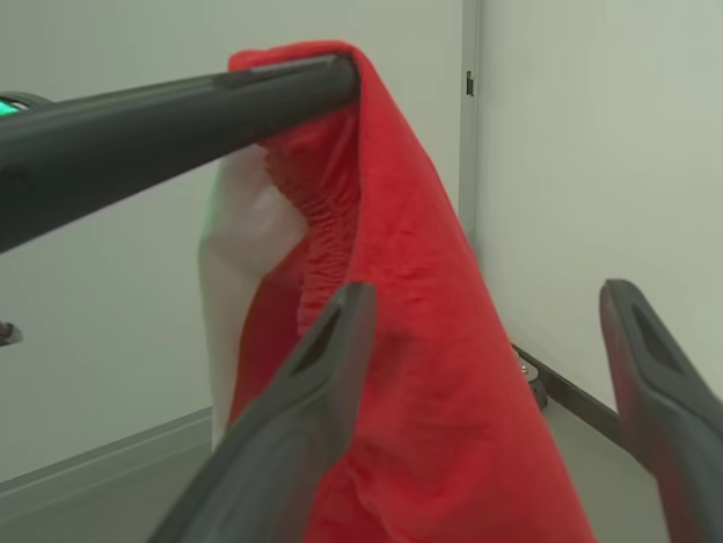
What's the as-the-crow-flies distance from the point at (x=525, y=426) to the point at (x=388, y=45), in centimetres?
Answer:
75.0
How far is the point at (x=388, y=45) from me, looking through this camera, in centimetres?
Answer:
80.7
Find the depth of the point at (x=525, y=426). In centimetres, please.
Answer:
14.6
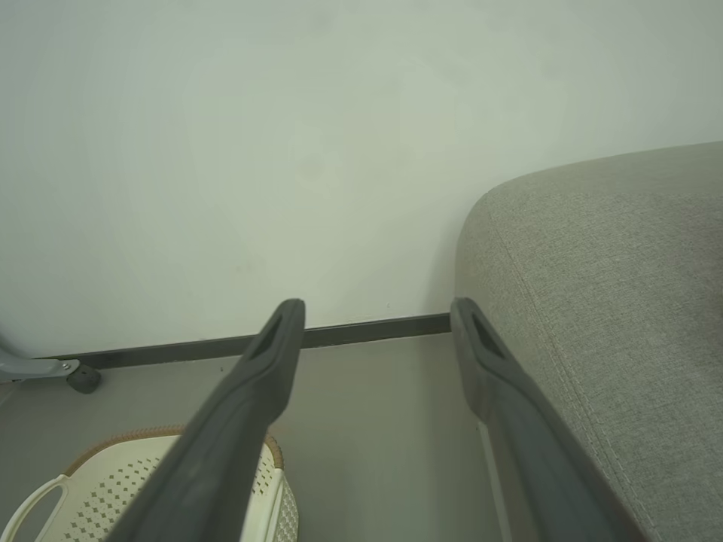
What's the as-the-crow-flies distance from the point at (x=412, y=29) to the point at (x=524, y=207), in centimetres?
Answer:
24.8
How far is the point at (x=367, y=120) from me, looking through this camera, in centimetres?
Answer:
50.5
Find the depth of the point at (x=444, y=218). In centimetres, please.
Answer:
57.1
